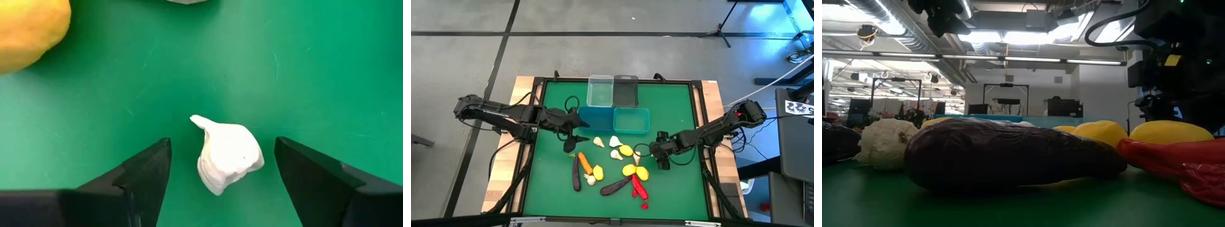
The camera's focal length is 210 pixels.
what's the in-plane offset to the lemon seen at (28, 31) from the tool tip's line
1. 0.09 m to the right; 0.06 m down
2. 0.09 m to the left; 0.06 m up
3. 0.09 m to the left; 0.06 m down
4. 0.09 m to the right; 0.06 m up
2.

